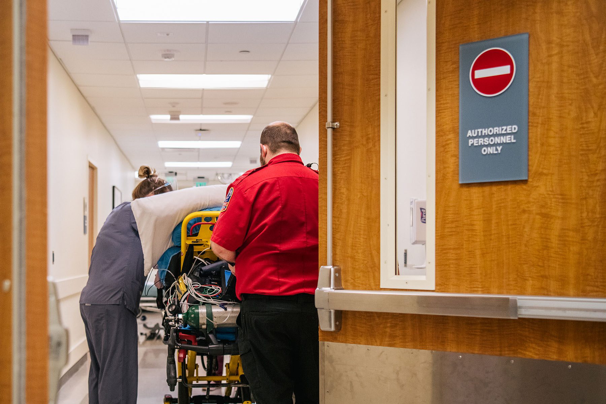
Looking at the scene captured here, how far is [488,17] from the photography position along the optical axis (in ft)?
6.17

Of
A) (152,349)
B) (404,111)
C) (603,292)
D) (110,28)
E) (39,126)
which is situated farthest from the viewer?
(152,349)

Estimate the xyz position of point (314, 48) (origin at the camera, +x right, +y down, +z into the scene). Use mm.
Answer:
(117, -1499, 5508)

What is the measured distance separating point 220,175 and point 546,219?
3447 millimetres

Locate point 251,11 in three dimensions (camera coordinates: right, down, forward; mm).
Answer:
(-427, -1576, 4668)

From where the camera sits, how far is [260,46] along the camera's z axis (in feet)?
17.7

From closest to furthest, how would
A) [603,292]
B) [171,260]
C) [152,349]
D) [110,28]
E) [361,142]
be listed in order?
[603,292], [361,142], [171,260], [110,28], [152,349]

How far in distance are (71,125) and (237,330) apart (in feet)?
14.6

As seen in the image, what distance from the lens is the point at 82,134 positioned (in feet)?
23.4

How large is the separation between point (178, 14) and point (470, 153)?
347cm

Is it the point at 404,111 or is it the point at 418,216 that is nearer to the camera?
the point at 418,216

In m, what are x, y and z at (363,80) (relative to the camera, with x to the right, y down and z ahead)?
(0.22, -0.45, 2.08)

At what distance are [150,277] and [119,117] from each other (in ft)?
8.99

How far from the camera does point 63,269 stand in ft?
19.5

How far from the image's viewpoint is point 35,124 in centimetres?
83

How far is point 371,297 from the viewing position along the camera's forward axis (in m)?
1.91

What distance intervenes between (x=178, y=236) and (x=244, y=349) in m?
1.09

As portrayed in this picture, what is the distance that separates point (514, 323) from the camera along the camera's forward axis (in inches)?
71.2

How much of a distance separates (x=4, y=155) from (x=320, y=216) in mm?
1422

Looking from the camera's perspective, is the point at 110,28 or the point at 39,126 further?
the point at 110,28

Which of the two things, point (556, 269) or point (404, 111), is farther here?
point (404, 111)

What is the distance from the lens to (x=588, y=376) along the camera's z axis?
67.4 inches

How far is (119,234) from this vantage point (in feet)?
10.5
